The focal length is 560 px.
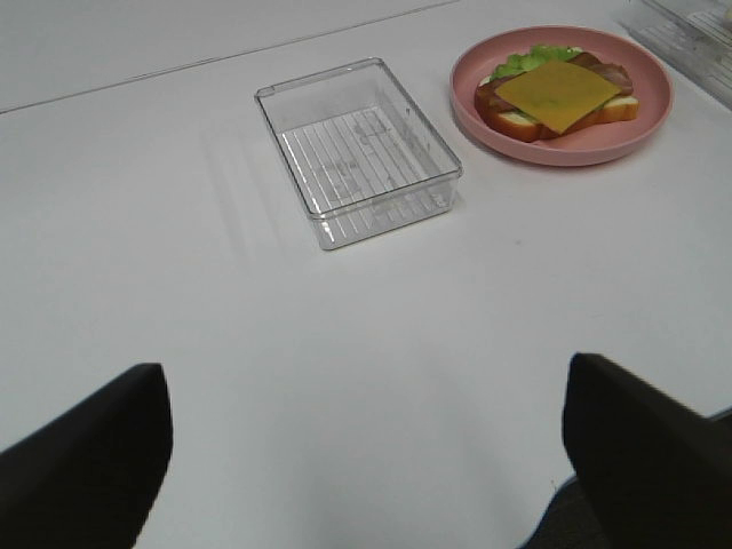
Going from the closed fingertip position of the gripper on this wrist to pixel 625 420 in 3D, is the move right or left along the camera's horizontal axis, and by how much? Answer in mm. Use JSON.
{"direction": "right", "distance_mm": 44}

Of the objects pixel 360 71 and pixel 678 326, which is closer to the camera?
pixel 678 326

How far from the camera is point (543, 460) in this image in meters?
0.350

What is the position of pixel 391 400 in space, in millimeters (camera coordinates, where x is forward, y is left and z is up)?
(381, -19, -102)

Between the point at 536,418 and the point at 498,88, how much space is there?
320 mm

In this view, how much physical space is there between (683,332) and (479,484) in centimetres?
18.6

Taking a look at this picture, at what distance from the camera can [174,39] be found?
71.6 cm

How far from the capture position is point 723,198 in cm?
48.3

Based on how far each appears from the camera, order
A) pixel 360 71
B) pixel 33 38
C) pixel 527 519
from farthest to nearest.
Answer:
1. pixel 33 38
2. pixel 360 71
3. pixel 527 519

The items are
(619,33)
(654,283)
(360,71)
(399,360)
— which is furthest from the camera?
(619,33)

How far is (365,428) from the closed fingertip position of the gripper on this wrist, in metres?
0.263

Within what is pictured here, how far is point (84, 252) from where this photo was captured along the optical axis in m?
0.487

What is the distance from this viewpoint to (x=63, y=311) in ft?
1.468

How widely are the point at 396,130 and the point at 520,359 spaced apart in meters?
0.273

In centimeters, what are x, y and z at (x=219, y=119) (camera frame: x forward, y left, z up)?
(60.1, 15.4, 13.8)

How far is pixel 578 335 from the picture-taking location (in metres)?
0.406

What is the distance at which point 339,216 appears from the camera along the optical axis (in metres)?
0.440

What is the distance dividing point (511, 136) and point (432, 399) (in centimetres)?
27.8

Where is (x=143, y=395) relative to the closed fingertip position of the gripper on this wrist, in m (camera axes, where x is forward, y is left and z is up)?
(-0.015, 0.041, 0.005)

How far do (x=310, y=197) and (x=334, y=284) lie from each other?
105 mm

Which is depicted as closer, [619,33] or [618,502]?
[618,502]

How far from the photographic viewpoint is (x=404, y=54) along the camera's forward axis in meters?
0.661

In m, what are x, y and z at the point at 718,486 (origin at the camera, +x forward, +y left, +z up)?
(0.073, -0.046, -0.031)

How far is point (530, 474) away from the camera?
1.132 feet

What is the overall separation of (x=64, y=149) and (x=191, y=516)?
0.411 metres

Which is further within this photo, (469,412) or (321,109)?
(321,109)

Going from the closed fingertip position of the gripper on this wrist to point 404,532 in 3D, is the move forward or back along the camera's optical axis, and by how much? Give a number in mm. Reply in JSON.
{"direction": "forward", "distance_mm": 207}
